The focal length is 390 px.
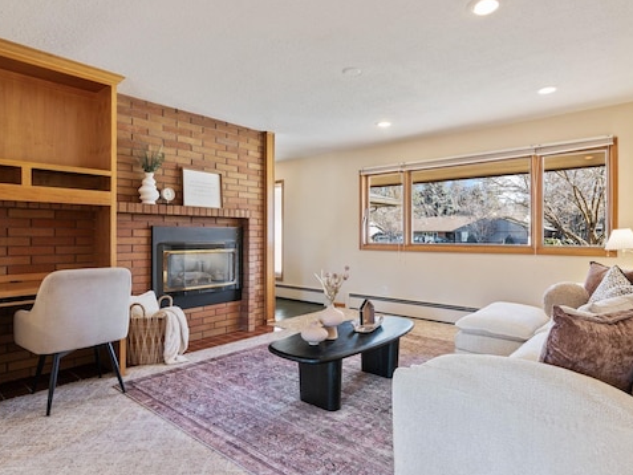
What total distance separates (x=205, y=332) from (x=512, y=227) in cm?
366

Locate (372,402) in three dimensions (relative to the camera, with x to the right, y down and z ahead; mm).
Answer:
(378, 1106, 2596)

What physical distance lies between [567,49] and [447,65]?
0.78 m

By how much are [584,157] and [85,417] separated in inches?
191

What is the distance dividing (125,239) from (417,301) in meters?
3.51

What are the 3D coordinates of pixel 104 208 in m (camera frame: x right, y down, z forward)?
(-1.74, -0.23, 3.29)

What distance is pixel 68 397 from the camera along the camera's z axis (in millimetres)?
2774

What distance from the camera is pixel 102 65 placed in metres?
2.99

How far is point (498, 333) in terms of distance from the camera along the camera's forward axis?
2.85 m

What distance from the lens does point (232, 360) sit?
350 cm

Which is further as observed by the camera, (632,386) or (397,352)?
(397,352)

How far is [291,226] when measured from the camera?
263 inches

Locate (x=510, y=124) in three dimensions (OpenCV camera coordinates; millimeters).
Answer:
(2202, -1283, 4331)

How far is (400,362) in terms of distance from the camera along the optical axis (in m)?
3.38

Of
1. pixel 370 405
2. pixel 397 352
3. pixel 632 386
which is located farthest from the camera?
pixel 397 352

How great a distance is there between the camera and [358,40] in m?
2.50

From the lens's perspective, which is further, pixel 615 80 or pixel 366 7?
pixel 615 80

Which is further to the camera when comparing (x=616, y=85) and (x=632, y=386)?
(x=616, y=85)

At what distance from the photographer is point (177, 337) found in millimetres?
3475

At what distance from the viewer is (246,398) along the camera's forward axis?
8.88ft

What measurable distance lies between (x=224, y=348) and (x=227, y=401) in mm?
1240

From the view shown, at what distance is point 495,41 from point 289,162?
449 cm

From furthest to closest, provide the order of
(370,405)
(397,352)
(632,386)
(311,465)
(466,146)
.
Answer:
(466,146)
(397,352)
(370,405)
(311,465)
(632,386)
